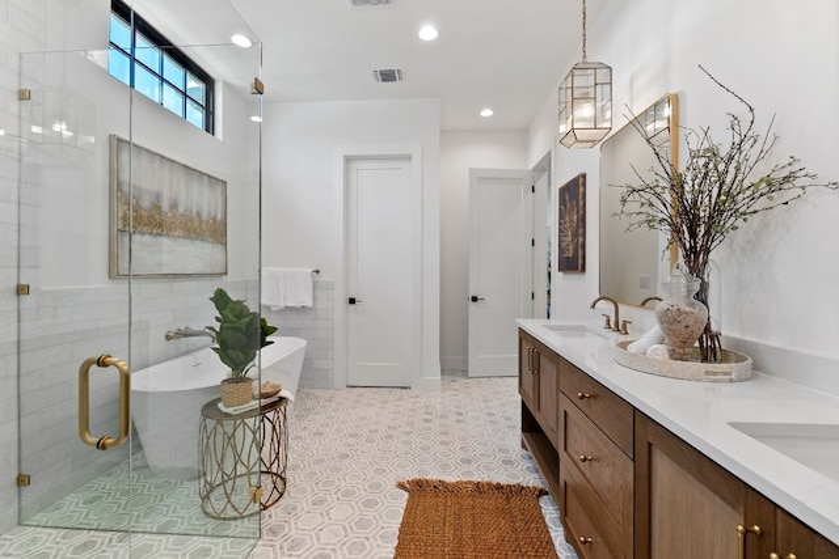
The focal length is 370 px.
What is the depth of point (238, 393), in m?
1.653
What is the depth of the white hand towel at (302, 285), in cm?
363.7
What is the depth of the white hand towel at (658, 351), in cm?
124.7
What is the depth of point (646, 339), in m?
1.348
